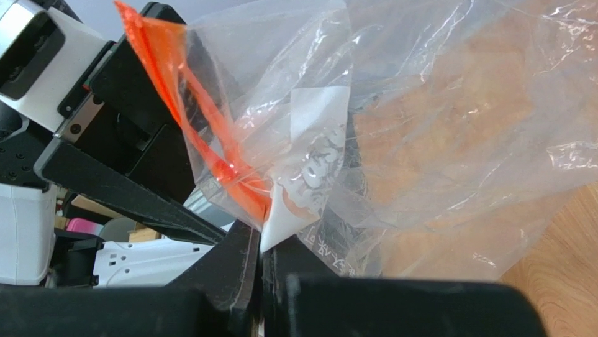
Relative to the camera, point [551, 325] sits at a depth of 375 mm.
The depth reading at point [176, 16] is 203 mm.
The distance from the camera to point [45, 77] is 192 mm.
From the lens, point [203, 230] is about 215 mm away.
